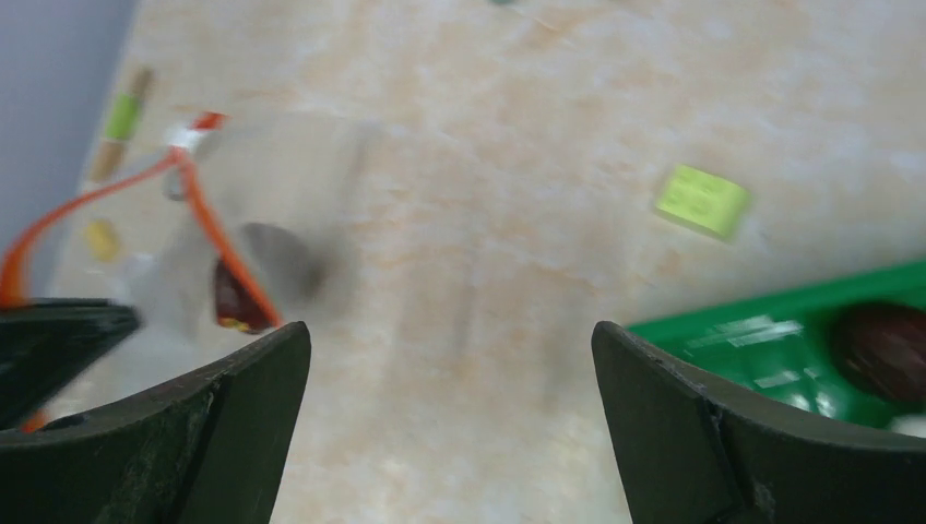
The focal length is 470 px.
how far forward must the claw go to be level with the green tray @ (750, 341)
6.6 cm

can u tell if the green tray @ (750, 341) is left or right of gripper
right

